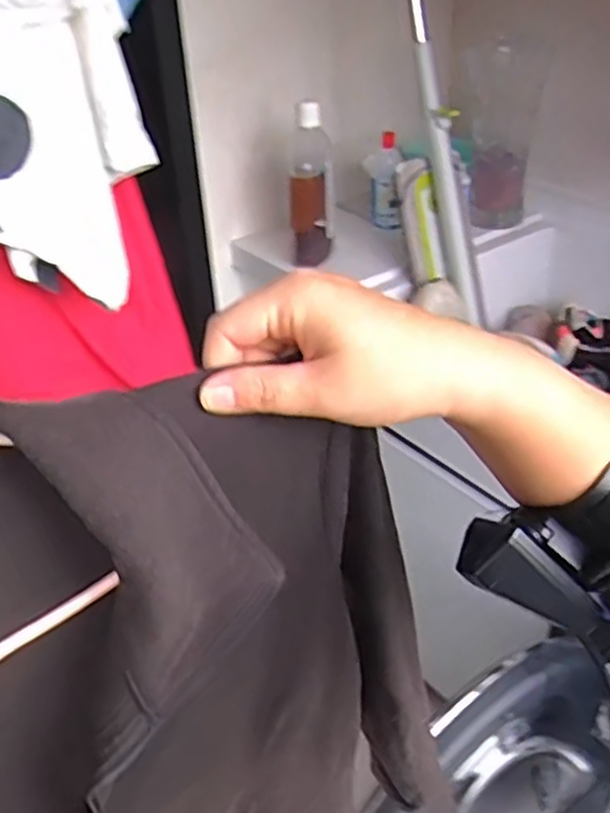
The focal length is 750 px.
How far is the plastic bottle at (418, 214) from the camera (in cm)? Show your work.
Edges: (409, 159), (427, 283)
Real span ≈ 21.6 cm
Span in pixels = √((427 − 409)² + (283 − 159)²) = 125 px
Distance = focal length × real span ÷ span in pixels = 750 × 21.6 ÷ 125 = 129.6 cm
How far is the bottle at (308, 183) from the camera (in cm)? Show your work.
Edges: (311, 99), (310, 267)
Real span ≈ 29.1 cm
Span in pixels = √((311 − 310)² + (267 − 99)²) = 168 px
Distance = focal length × real span ÷ span in pixels = 750 × 29.1 ÷ 168 = 129.9 cm
